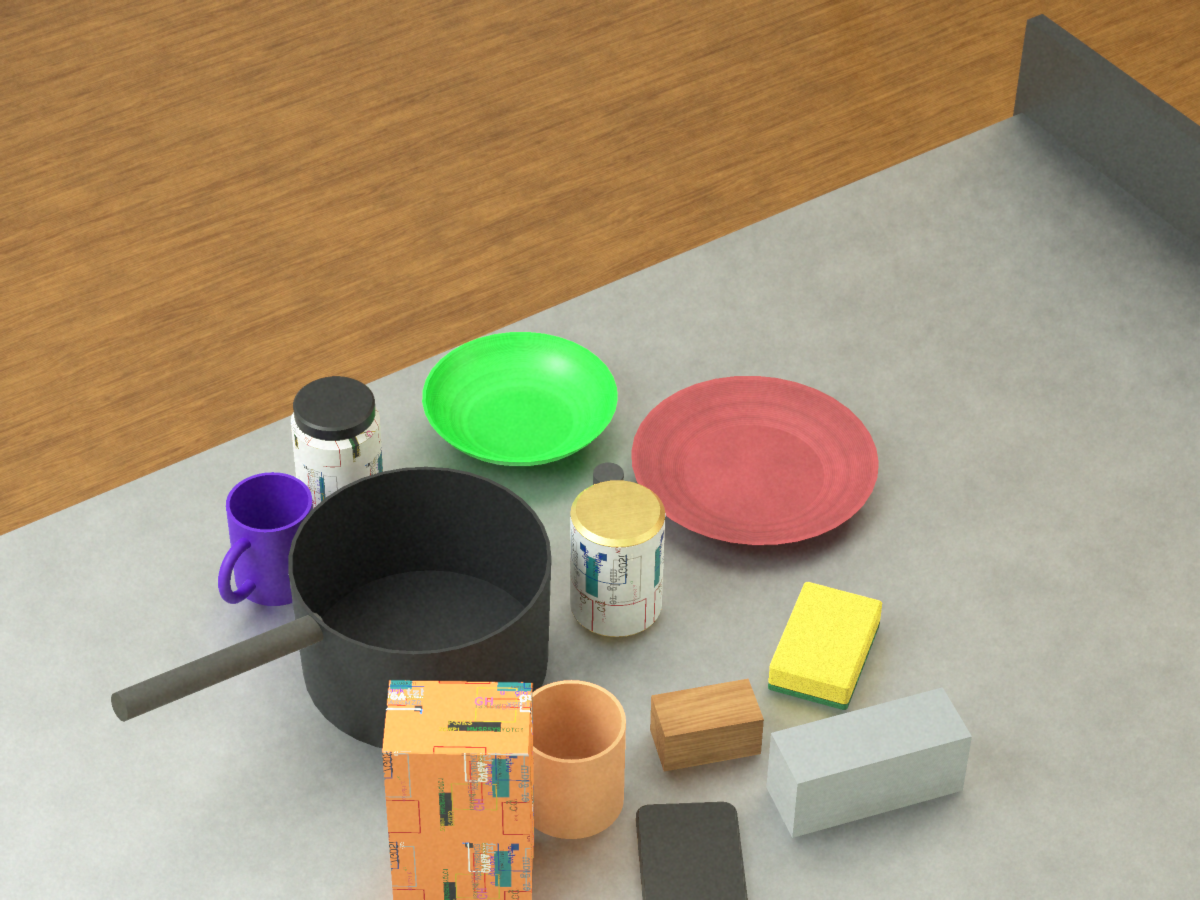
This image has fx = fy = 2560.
1. What's the range from the camera to the surface at column 589, row 370?
Maybe 224 cm.
2. For this image, determine the depth of the plate @ column 755, row 460.
The camera is 219 cm from the plate @ column 755, row 460.
3. So how far away from us is the surface at column 270, row 417 in this picture?
It's about 343 cm away.
4. Let me know the depth of the block @ column 867, row 762.
187 cm or so.
5. Say whether the surface at column 152, row 111 sits closer to the lens than the surface at column 339, row 526 does.
No
6. Looking at this photo, what's the depth of the sponge @ column 825, row 645?
About 200 cm from the camera.
7. how far apart the surface at column 406, row 357 and the sponge @ column 825, row 645
Around 160 cm, point to point.
